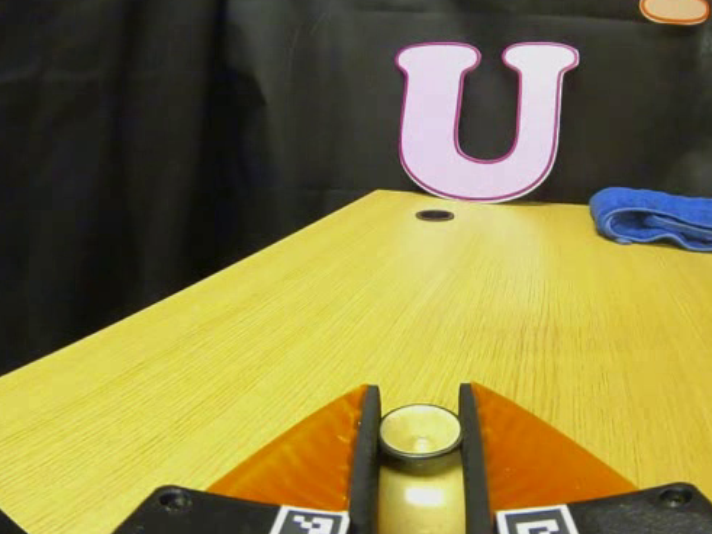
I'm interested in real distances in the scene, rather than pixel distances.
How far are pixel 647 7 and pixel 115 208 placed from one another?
849 millimetres

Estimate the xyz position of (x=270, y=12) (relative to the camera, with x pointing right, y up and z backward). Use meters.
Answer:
(-0.163, 0.478, -0.672)

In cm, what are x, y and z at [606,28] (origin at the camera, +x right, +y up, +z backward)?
(37.0, 39.5, -53.2)

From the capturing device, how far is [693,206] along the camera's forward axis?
488mm

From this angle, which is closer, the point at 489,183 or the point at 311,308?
the point at 311,308

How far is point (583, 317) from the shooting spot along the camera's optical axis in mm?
329

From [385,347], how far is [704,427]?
20.4 centimetres

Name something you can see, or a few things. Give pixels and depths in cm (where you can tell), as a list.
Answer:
- lid (419, 437)
- bench (511, 334): 31.4 cm

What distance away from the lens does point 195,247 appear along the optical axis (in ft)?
2.471

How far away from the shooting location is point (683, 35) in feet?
1.578

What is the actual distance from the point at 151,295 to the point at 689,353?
0.693 metres

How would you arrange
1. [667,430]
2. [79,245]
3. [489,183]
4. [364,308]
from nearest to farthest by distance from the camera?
[667,430]
[364,308]
[79,245]
[489,183]

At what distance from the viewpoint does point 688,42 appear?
19.01 inches

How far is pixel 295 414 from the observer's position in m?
0.235

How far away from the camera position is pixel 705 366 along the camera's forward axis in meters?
0.234

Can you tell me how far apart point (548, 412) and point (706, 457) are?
3.59 inches

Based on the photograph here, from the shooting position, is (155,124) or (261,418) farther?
(155,124)

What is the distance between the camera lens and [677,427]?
0.620 ft
